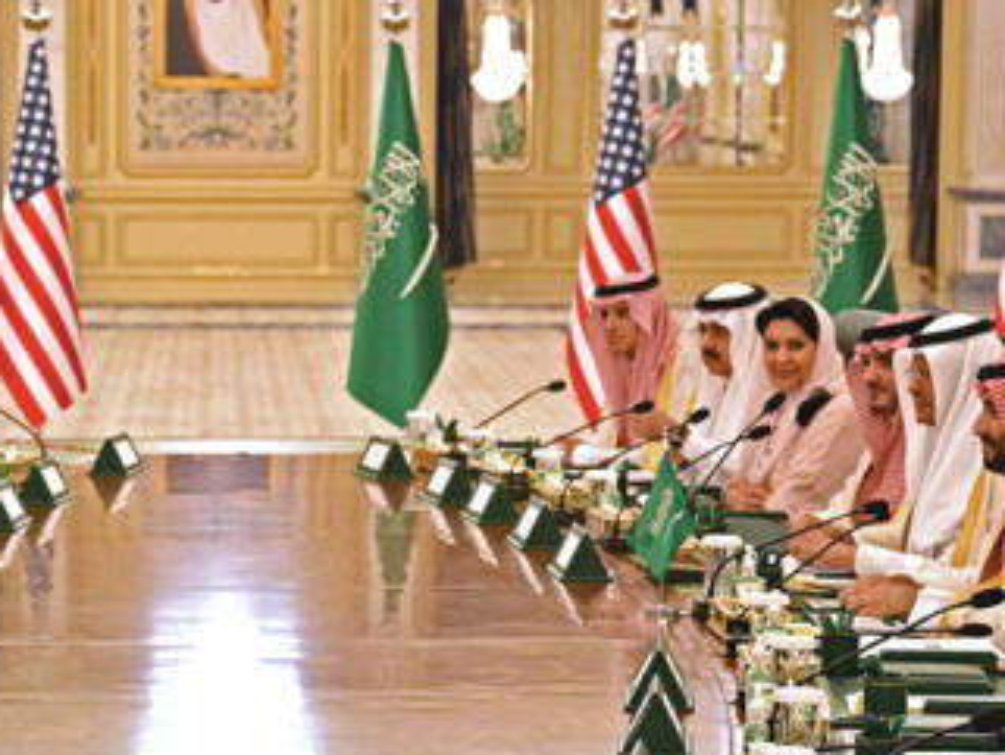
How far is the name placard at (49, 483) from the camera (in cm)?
931.1
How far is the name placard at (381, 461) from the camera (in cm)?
1007.9
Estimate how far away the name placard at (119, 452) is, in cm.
1020.6
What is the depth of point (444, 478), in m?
9.358
